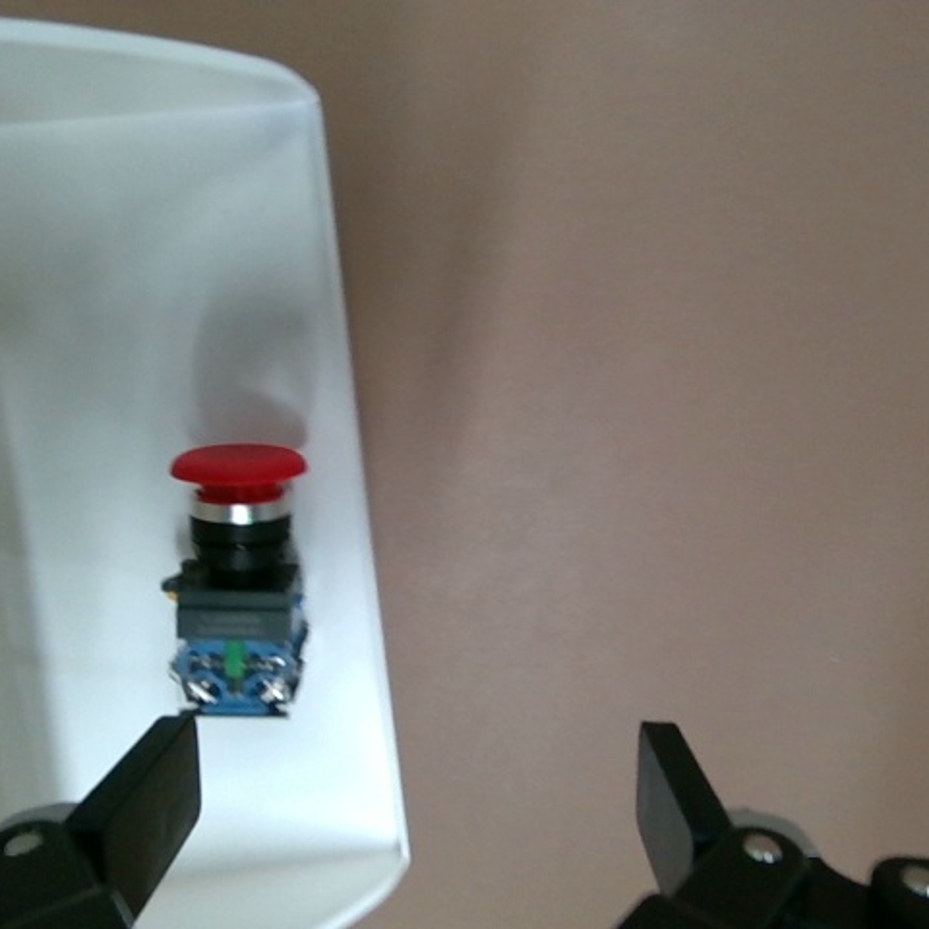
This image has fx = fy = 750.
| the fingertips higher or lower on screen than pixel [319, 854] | higher |
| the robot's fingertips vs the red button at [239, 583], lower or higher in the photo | lower |
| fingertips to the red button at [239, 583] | 8.2 cm |
